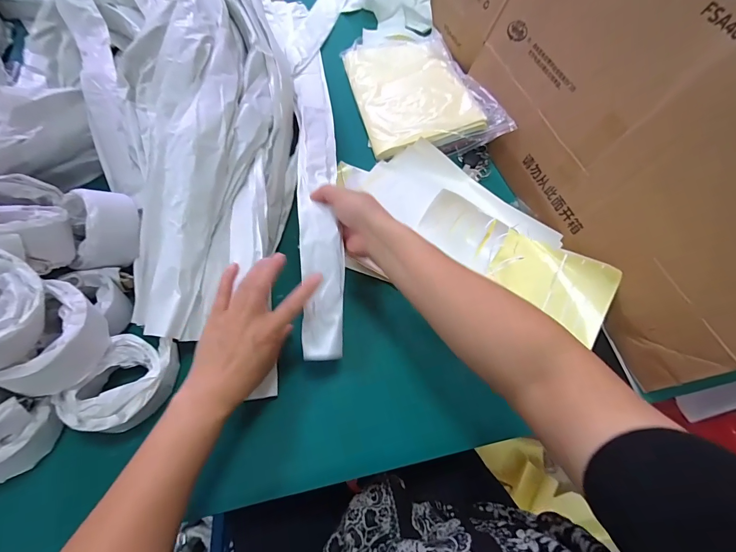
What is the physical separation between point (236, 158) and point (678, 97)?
525 mm

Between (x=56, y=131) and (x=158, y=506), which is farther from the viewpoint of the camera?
(x=56, y=131)

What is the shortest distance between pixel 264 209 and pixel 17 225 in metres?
0.23

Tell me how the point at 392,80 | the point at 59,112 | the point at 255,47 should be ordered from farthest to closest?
the point at 392,80 > the point at 255,47 > the point at 59,112

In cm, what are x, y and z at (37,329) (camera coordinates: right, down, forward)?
(-30.1, 4.8, 31.6)

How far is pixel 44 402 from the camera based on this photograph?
340 millimetres

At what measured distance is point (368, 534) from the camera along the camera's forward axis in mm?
403

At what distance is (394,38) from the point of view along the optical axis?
2.457 ft

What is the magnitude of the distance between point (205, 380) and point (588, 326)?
17.75 inches

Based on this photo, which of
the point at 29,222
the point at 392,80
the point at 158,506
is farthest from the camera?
the point at 392,80

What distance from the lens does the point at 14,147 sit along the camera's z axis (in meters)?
0.44

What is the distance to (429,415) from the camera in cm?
42.2

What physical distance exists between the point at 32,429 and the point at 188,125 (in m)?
0.36

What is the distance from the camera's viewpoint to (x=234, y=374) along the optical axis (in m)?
0.32

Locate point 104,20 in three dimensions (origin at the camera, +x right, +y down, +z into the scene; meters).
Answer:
(-0.431, -0.417, 0.567)

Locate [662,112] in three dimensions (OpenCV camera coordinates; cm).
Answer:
(34.5, -19.2, 40.7)

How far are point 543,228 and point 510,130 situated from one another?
0.548 ft

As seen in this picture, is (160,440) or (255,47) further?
(255,47)

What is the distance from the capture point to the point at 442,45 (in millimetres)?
729

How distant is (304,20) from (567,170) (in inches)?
25.36

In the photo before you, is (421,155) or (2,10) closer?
(421,155)

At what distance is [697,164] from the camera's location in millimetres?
387

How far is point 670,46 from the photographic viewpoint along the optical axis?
1.270 feet
